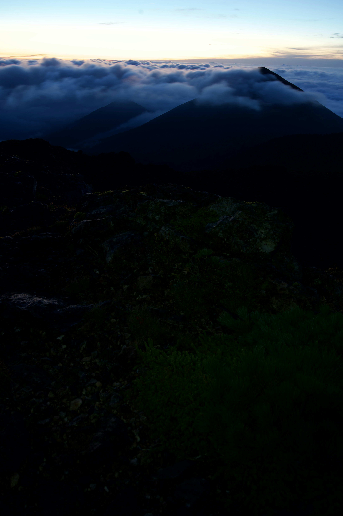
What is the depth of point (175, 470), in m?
2.646
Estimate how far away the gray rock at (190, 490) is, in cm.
246.1
